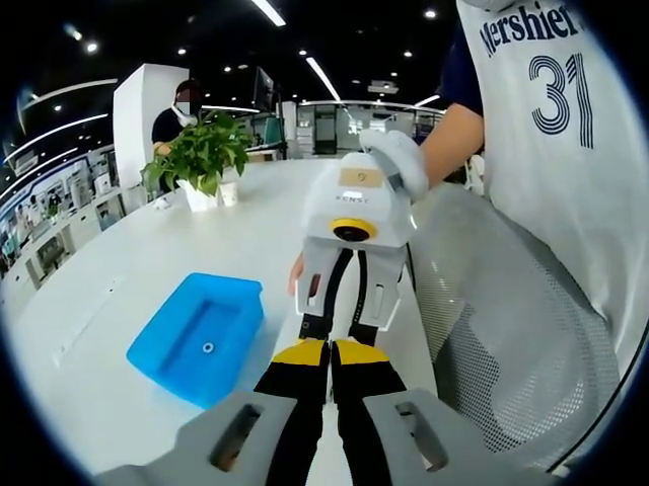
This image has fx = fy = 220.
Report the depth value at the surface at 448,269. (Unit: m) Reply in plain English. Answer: Maybe 0.291 m.
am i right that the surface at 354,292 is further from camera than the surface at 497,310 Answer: yes
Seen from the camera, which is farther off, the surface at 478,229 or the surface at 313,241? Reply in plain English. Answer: The surface at 478,229 sits farther back.
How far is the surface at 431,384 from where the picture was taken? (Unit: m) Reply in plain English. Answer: Its depth is about 0.173 m.
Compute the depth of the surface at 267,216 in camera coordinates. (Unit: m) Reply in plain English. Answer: Roughly 0.582 m from the viewpoint.
